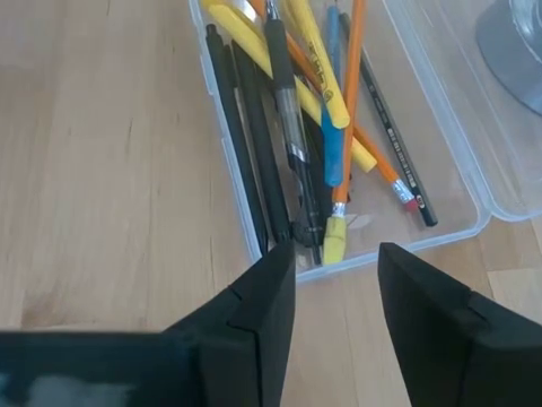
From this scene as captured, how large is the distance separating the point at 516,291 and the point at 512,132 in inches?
4.90

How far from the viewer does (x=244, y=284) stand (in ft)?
0.258

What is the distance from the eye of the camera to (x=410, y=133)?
242 mm

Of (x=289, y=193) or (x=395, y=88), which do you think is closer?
(x=289, y=193)

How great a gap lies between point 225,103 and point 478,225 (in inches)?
6.79

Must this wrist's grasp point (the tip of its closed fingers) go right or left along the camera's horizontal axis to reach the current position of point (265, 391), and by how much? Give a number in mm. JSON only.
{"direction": "left", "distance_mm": 22}

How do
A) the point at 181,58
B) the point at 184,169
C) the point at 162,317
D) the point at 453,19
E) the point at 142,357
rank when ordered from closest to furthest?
the point at 142,357 < the point at 162,317 < the point at 184,169 < the point at 181,58 < the point at 453,19

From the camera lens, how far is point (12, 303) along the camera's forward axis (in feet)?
0.539

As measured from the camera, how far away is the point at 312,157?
7.78 inches

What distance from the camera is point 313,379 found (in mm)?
170

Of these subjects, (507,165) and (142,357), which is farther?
(507,165)

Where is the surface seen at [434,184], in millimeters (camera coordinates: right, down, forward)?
(105, -12, 228)

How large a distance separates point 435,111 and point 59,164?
23.7 centimetres

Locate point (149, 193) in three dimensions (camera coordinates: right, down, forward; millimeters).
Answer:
(-61, -5, 194)

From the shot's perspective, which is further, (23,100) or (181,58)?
(181,58)

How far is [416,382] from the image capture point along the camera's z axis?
77 millimetres

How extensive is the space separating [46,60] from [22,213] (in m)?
0.092

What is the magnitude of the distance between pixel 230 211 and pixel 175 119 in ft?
0.211

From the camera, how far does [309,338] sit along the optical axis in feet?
0.581

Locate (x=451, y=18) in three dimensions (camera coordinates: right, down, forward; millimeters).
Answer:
(156, -160, 303)

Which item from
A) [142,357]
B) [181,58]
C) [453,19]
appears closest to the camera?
[142,357]

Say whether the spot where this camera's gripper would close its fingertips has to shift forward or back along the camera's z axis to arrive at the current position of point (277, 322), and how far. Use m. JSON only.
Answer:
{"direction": "back", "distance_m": 0.032}

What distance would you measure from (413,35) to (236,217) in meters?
0.213

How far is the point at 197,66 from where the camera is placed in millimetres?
233

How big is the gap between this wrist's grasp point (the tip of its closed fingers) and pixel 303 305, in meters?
0.082

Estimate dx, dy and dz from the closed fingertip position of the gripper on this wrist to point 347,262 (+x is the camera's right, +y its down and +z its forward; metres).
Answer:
(0.020, 0.013, 0.088)

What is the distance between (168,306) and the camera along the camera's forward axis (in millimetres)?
173
